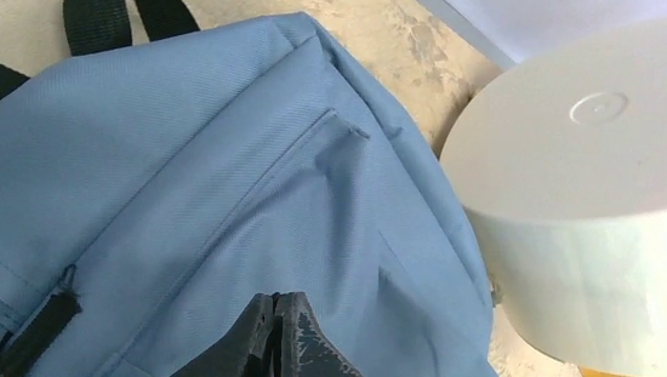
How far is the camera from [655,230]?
0.976 feet

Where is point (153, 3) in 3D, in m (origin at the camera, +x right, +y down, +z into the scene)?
(-0.082, -0.084, 0.236)

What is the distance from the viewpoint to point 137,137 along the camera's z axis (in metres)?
0.201

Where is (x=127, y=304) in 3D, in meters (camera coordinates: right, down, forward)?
(-0.073, 0.041, 0.178)

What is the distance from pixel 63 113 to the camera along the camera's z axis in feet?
0.607

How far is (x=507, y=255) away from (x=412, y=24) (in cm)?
20.6

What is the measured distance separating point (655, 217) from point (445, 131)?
0.704 ft

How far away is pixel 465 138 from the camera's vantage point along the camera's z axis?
442mm

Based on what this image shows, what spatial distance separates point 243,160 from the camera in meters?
0.216

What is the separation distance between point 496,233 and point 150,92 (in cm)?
25.4

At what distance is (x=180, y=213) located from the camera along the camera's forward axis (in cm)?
19.8

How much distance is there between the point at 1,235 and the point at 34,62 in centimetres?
8.5

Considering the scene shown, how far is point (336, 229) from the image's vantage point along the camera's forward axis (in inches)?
8.86

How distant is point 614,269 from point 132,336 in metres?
0.287

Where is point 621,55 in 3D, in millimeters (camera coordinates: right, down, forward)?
(222, -102, 416)

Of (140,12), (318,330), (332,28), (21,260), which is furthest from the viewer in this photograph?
(332,28)

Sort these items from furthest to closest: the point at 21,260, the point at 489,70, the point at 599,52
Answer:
the point at 489,70 → the point at 599,52 → the point at 21,260

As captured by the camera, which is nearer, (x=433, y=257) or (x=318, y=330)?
(x=318, y=330)

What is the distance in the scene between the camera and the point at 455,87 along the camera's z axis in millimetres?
497

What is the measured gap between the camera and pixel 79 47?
212mm

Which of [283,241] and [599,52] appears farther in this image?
[599,52]

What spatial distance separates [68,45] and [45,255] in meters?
0.101

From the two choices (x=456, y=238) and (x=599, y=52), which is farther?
(x=599, y=52)
